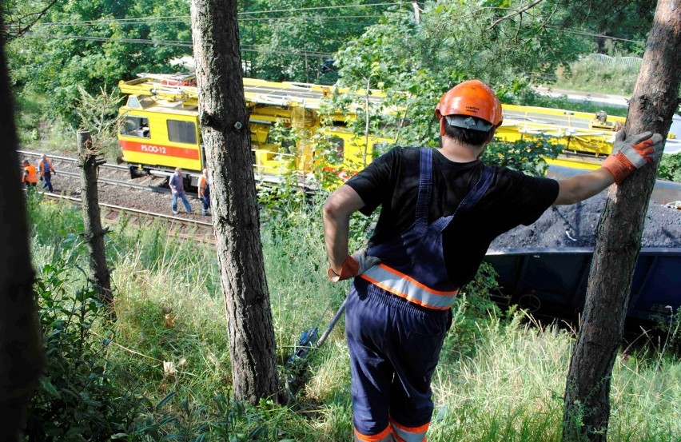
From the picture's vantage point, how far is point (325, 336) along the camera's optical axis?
390 cm

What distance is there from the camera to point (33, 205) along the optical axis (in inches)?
358

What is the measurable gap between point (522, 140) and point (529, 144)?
176 mm

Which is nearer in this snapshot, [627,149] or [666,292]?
[627,149]

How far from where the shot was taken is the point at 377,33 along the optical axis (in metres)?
7.35

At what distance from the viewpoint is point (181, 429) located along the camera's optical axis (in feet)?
9.38

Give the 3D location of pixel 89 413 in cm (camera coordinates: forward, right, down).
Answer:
(260, -116, 89)

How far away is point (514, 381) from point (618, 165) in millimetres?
1967

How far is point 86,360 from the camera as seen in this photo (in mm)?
3033

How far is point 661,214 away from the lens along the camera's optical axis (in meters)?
7.98

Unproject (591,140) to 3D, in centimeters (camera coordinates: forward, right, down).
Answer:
(1147, 512, -165)

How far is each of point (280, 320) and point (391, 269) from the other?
224cm

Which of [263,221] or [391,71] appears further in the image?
[263,221]

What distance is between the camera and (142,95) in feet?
48.2

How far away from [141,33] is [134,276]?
16.8 meters

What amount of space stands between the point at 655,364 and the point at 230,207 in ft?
17.5

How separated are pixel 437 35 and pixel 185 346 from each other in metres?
4.36

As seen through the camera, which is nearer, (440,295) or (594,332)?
(440,295)

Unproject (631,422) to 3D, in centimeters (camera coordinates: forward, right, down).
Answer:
(374, 194, 134)

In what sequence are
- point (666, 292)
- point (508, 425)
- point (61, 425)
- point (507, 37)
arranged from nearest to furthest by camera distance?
point (61, 425) < point (508, 425) < point (507, 37) < point (666, 292)

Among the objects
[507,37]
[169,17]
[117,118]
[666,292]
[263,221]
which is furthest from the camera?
[169,17]

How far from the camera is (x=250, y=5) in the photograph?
69.2ft

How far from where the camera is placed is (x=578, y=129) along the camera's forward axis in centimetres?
1140
